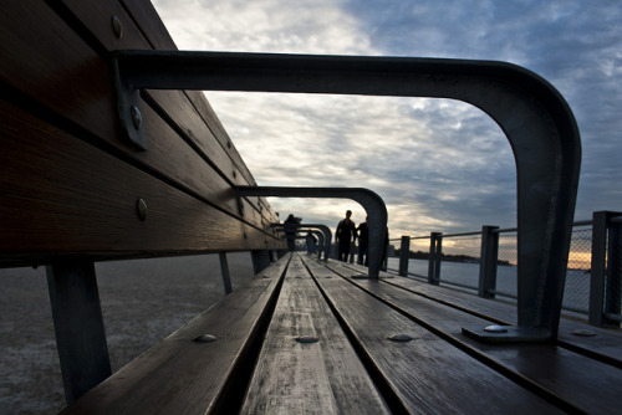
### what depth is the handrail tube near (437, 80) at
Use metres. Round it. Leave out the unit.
0.54

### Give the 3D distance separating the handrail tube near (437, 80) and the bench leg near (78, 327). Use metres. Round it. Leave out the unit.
0.40

